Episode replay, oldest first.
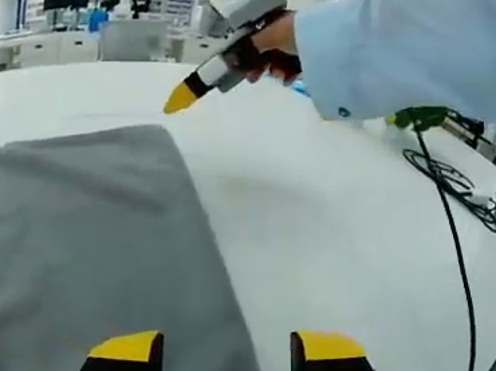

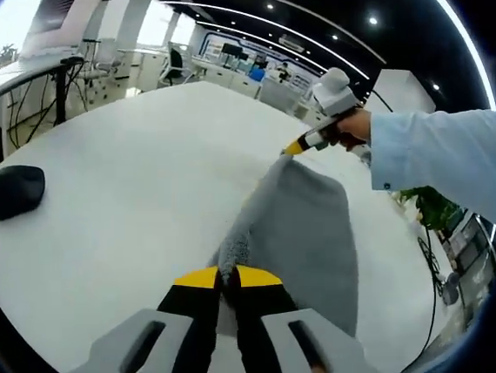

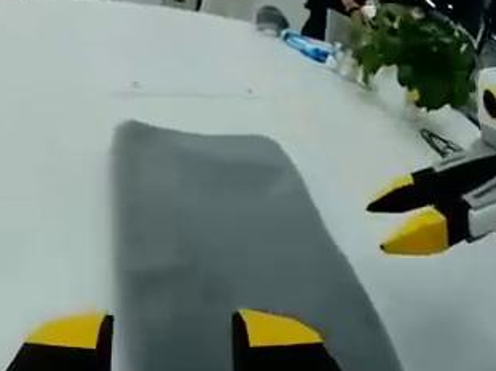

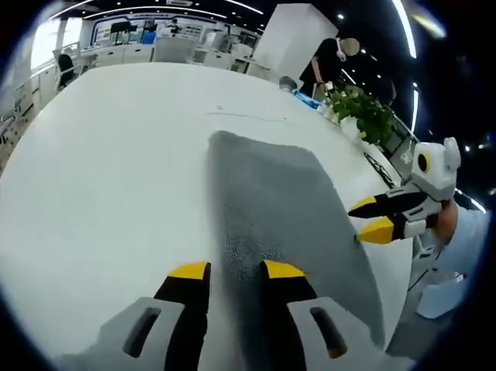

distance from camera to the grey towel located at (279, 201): 17 centimeters
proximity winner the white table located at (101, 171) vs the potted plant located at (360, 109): the white table
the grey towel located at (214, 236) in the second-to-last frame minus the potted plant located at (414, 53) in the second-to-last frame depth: -49 centimeters
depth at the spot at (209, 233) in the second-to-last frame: 27 centimeters
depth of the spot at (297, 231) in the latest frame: 16 centimeters
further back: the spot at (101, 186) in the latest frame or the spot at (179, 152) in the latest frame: the spot at (179, 152) in the latest frame
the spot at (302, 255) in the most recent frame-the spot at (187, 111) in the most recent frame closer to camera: the spot at (302, 255) in the most recent frame
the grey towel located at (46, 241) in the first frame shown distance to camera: 19 centimeters
